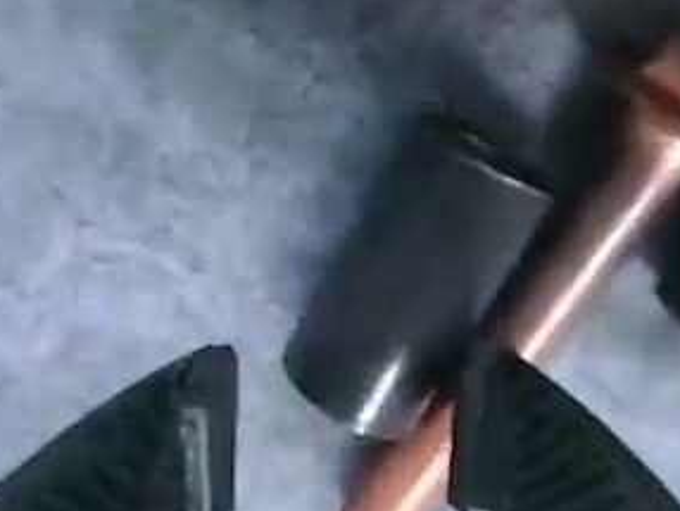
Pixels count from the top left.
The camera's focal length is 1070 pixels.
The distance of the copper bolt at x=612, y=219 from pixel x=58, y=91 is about 6.9 cm.
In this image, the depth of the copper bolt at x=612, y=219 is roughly 12.3 cm.
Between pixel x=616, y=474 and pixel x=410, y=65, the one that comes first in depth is pixel x=616, y=474.
